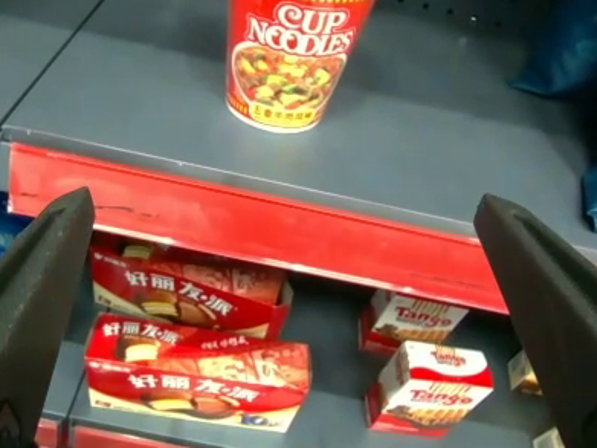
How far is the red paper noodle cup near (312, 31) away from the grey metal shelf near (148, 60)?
13.7 cm
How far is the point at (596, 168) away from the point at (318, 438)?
41.2 cm
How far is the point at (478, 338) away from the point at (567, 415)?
69.4 cm
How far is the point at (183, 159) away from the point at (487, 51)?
33.2 cm
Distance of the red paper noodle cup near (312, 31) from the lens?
26.0 cm
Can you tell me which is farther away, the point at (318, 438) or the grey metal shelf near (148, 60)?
the point at (318, 438)
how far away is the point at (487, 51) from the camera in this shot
47.1 cm
